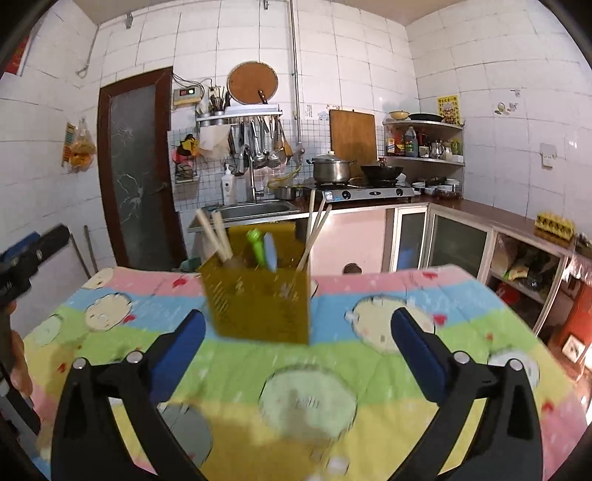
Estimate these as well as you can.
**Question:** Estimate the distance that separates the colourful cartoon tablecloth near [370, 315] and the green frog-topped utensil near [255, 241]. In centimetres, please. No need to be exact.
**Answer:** I get 23 cm.

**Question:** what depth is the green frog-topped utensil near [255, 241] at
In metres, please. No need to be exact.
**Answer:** Roughly 0.34 m.

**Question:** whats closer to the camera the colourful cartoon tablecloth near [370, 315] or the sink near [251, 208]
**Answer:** It looks like the colourful cartoon tablecloth is nearer.

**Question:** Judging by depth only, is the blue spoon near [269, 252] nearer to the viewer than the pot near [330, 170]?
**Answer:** yes

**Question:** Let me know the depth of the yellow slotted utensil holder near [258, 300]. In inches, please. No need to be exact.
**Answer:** It's roughly 12 in from the lens.

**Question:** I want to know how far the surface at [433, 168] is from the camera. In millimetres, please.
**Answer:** Depth: 1810 mm.

